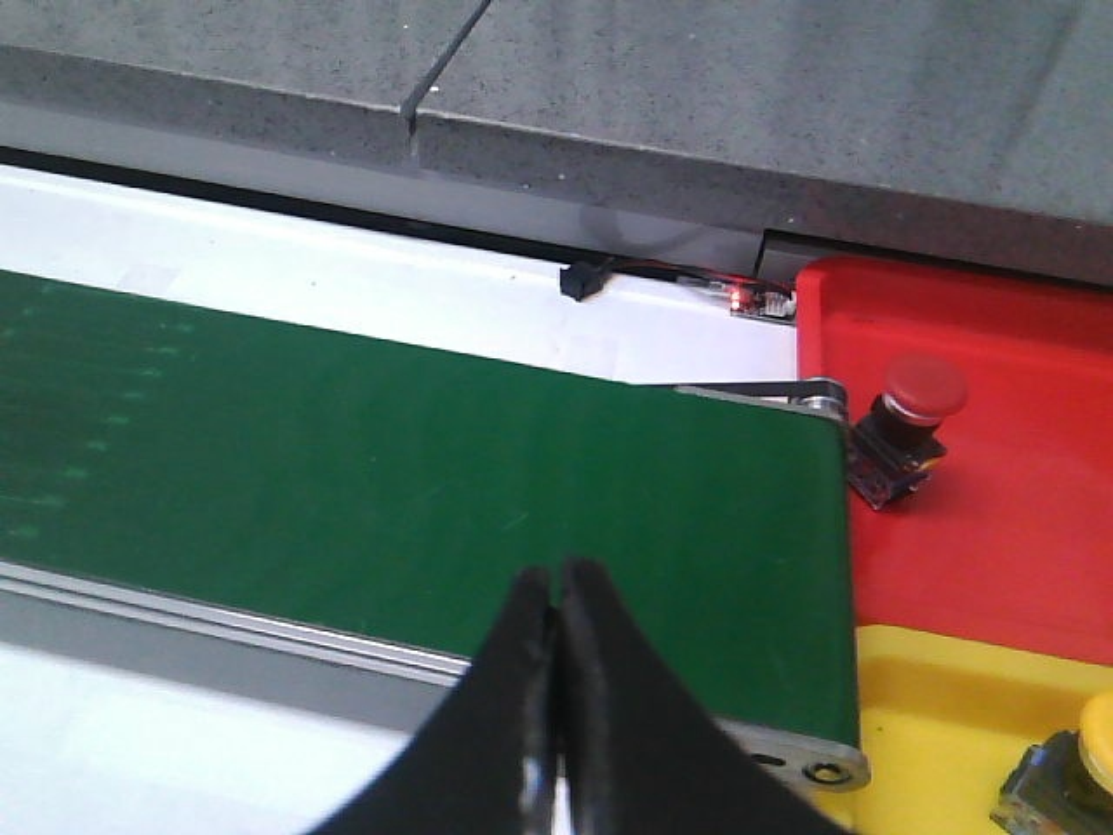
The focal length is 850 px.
For someone opposite the camera, to bring the red button @ (926, 383) closer to the yellow button @ (1096, 726), should I say move it to your left or right? left
Which side of the red button @ (926, 383), left or right in the camera view, faces away from the yellow button @ (1096, 726)? left
